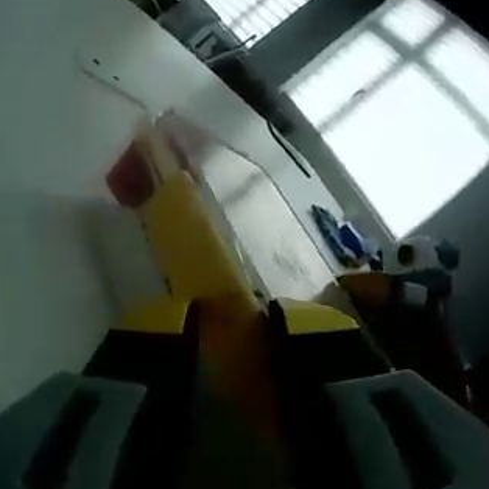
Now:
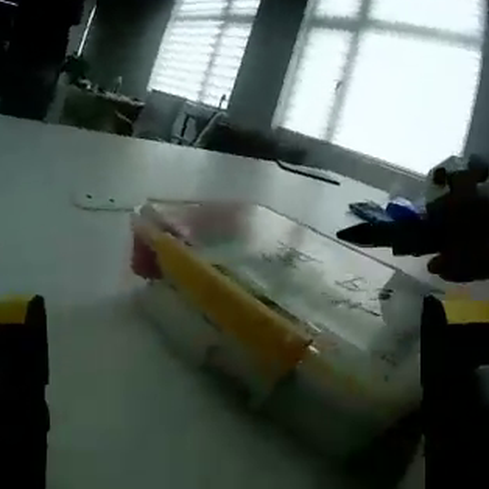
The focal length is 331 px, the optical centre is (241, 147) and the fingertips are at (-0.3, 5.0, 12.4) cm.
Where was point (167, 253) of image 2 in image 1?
[171, 194]
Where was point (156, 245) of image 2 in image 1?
[164, 180]
